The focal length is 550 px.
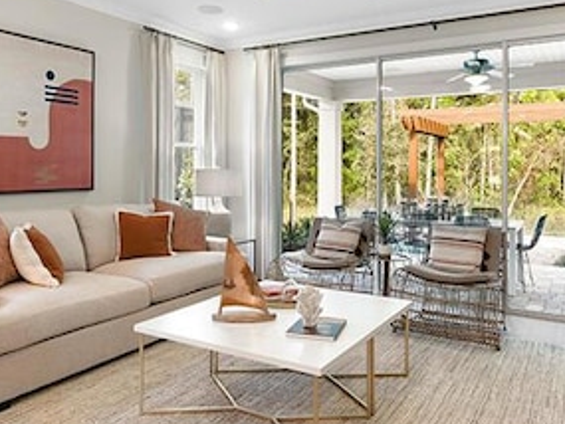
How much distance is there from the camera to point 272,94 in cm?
575

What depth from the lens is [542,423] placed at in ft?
8.85

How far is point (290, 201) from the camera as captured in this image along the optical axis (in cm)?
608

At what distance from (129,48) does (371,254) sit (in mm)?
2930

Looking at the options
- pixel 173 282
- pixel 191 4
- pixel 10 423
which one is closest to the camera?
pixel 10 423

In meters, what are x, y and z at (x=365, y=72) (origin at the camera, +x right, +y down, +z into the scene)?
(0.86, -1.46, 5.56)

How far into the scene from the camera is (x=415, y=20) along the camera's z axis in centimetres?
489

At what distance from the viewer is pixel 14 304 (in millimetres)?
2915

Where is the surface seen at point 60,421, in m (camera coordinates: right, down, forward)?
(-1.06, 0.99, 2.70)

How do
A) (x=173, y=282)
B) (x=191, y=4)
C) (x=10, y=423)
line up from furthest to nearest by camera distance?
(x=191, y=4) > (x=173, y=282) > (x=10, y=423)

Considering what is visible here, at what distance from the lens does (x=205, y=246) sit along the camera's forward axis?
475 cm

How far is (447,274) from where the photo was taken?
4.12 m

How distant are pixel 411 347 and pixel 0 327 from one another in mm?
2502

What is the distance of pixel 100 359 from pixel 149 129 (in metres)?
2.39

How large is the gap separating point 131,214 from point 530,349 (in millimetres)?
3088

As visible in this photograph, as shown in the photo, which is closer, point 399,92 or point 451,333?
point 451,333

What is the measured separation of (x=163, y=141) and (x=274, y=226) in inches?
59.3

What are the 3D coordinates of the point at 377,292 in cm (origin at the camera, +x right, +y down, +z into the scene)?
(92, 75, 532)

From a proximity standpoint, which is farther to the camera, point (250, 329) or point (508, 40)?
point (508, 40)

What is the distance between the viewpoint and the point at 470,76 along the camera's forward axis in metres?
4.97

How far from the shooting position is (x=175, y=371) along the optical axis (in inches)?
131

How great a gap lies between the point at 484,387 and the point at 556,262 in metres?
2.73

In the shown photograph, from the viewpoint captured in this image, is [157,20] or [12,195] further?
[157,20]
